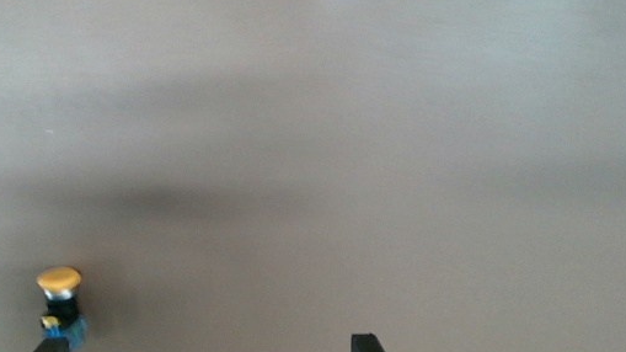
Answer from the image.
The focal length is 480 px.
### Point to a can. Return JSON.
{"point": null}

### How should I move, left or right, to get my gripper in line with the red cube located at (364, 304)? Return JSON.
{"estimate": null}

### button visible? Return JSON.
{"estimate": true}

